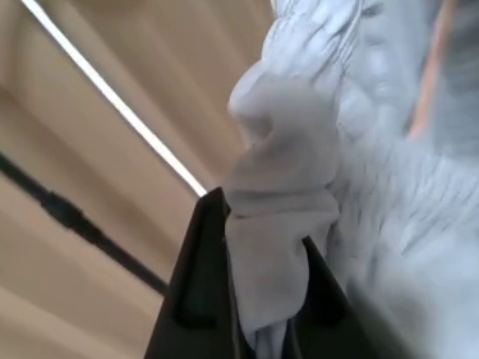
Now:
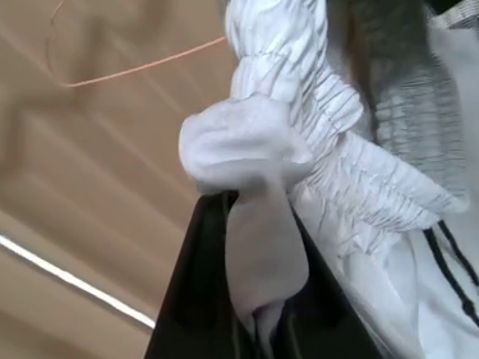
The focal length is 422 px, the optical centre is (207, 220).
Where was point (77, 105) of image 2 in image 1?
out of view
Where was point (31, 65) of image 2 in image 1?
out of view
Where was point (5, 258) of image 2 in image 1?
[100, 104]
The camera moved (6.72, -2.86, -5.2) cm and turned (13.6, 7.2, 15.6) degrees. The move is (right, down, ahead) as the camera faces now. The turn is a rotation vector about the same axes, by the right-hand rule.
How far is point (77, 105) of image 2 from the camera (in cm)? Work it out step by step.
Same point in image 1: out of view, so can't triangulate
Estimated depth ≈ 72.9 cm
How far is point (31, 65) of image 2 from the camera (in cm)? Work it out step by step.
Same point in image 1: out of view, so can't triangulate
Estimated depth ≈ 66.9 cm
